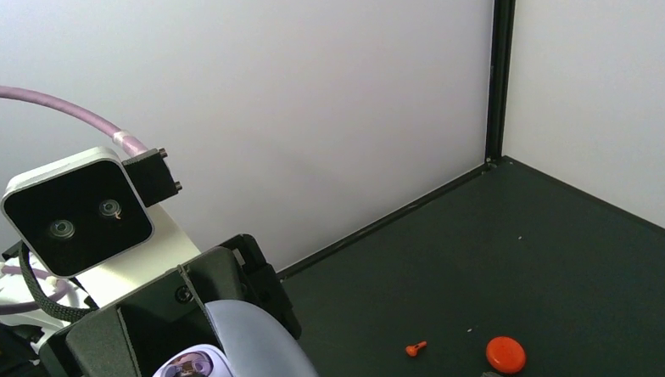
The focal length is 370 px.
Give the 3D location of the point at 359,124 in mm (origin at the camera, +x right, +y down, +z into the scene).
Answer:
(53, -126, 728)

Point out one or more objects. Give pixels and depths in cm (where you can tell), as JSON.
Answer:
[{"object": "earbud", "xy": [182, 371]}, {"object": "lid", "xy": [505, 355], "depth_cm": 49.7}]

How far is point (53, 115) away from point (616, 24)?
86.5 centimetres

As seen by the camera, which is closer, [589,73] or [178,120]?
[178,120]

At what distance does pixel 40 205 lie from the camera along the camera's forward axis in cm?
14.1

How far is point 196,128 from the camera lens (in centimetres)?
58.5

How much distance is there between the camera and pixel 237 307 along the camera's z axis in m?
0.128

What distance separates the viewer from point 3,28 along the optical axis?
427 mm

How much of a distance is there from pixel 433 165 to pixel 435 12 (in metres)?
0.338

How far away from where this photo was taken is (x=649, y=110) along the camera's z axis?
1.991 feet

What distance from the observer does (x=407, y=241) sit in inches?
28.87

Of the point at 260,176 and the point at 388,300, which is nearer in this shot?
the point at 388,300

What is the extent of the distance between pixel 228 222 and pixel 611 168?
743 mm

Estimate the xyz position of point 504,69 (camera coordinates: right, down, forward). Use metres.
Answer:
(0.381, -0.264, 0.810)

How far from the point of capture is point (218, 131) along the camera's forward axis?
0.603 meters

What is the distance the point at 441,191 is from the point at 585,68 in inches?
14.14

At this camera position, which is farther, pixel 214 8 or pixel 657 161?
pixel 657 161

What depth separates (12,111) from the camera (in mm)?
466
